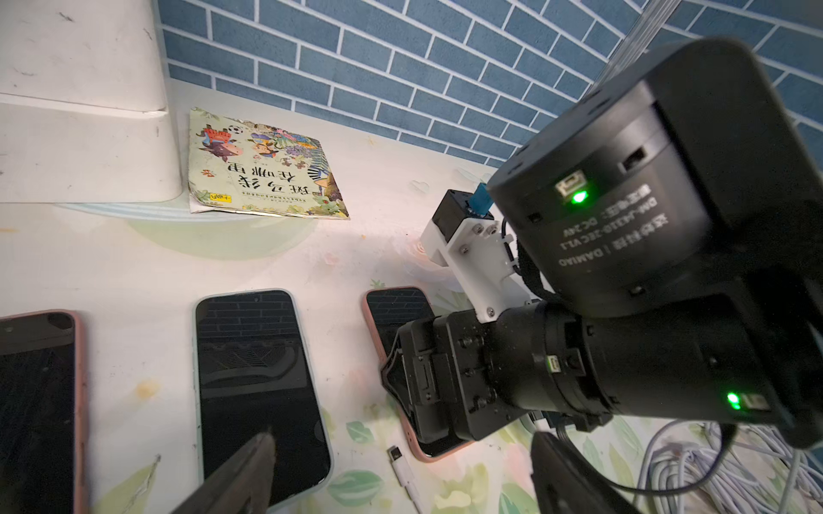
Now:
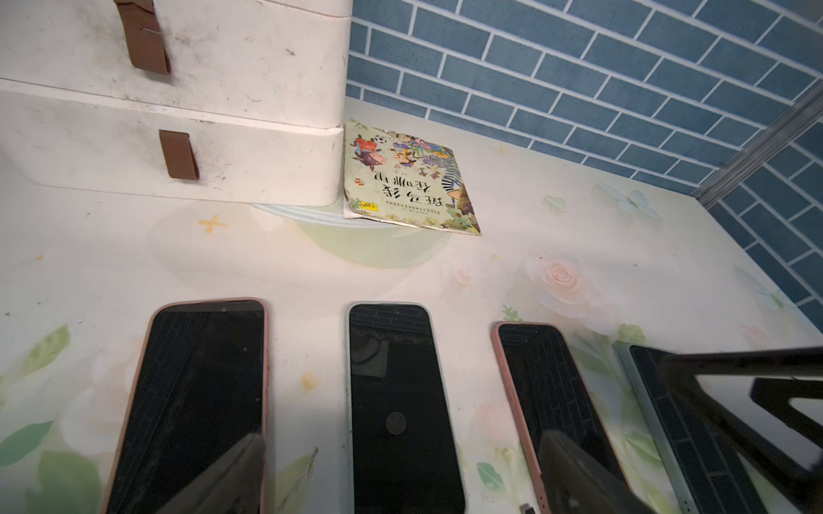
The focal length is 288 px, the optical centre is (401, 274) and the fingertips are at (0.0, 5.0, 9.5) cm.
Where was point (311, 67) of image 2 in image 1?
[102, 38]
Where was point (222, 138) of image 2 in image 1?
out of view
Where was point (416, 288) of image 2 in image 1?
[280, 275]
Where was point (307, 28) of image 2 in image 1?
out of view
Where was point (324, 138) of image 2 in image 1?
[143, 123]
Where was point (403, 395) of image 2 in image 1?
[265, 379]
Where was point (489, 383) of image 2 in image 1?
[359, 349]
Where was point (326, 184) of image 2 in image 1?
[161, 176]
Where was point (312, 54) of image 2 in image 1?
[99, 22]
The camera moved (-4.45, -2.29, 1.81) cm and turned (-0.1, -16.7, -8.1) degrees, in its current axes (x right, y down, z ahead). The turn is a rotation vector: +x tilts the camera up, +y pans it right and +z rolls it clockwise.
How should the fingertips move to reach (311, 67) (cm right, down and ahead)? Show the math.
Same point in image 1: (102, 38)
Lens distortion: small
Corrected for the turn = (102, 38) rotated by (0.1, 16.7, 8.1) degrees = (265, 56)
Disparity in x = 265 − 311 = -46 px
Pixels from centre = 265 − 401 = -136 px
Depth = (focal length × move right − pixels from centre × move ahead) ÷ disparity = (288 × (-4.45) − (-136) × 1.81) ÷ (-46) = (-1281.6 − (-246.16)) ÷ (-46) = -1035.44 ÷ (-46) = 22.5 cm
Right of the camera ≈ -7.0 cm
Down from the camera ≈ -15.2 cm
From the fingertips = (right, down, depth) − fingertips = (-7.0, -15.2, 22.5) − (0.0, 5.0, 9.5) = (-7.0, -20.2, 13.0) cm
Would closing now pinch that exact spot? no
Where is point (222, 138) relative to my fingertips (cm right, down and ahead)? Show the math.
Same point in image 1: out of view, so can't triangulate
Depth ≈ 24.4 cm
Right of the camera ≈ -15.2 cm
Down from the camera ≈ -10.9 cm
From the fingertips = (right, down, depth) − fingertips = (-15.2, -10.9, 24.4) − (0.0, 5.0, 9.5) = (-15.2, -15.9, 14.9) cm
Would closing now pinch that exact spot? no
